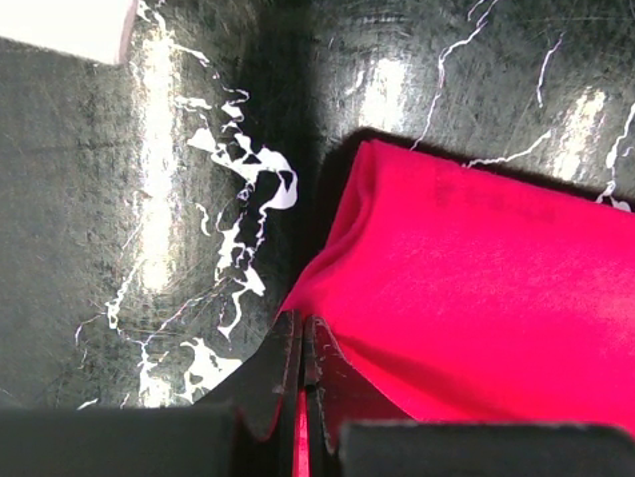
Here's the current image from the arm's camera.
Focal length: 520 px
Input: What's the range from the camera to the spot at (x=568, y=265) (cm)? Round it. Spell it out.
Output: Fifteen centimetres
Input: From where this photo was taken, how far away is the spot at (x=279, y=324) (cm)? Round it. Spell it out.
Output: Thirteen centimetres
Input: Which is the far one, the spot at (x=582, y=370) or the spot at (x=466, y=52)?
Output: The spot at (x=582, y=370)
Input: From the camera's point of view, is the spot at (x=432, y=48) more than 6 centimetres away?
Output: Yes
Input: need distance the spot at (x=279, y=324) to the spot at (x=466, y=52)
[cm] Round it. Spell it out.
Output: Eight centimetres
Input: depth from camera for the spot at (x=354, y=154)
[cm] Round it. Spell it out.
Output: Thirteen centimetres
